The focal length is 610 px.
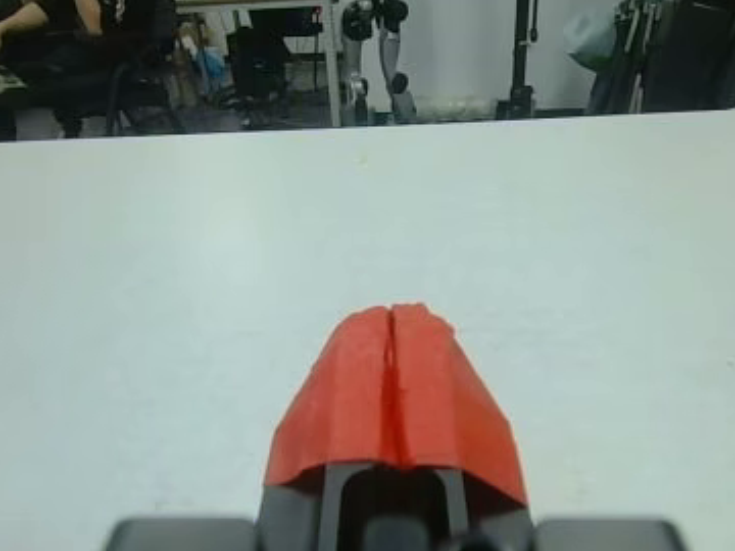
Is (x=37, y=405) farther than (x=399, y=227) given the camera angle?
No

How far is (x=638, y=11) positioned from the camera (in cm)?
239.1

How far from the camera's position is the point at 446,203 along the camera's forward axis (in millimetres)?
443

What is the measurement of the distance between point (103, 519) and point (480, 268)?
22.6 cm

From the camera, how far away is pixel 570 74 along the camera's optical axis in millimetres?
3023

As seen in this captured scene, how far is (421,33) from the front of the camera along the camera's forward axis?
3.073 metres

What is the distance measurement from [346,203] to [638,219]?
0.198 meters

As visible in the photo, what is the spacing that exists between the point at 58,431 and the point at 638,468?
0.205 metres

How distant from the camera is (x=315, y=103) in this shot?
137.39 inches

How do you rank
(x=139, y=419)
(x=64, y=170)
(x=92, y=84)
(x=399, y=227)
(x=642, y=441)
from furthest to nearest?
(x=92, y=84)
(x=64, y=170)
(x=399, y=227)
(x=139, y=419)
(x=642, y=441)

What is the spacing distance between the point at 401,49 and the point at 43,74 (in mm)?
1543

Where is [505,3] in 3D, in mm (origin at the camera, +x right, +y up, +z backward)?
(627, 1212, -2974)

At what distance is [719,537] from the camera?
0.511 feet

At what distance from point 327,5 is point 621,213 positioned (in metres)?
2.906

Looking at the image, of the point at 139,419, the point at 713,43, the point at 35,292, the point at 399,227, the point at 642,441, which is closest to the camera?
the point at 642,441

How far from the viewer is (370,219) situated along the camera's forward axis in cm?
42.0

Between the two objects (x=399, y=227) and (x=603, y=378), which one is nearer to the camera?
(x=603, y=378)

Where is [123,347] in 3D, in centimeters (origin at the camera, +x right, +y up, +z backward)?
(-11.2, -3.4, -28.1)

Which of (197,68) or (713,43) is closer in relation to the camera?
(713,43)

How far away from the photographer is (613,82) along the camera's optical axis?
2544mm

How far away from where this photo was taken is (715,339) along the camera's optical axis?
0.251 meters

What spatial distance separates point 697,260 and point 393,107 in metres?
2.687

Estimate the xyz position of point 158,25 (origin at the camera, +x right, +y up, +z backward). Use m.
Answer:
(-0.829, 0.976, -2.647)
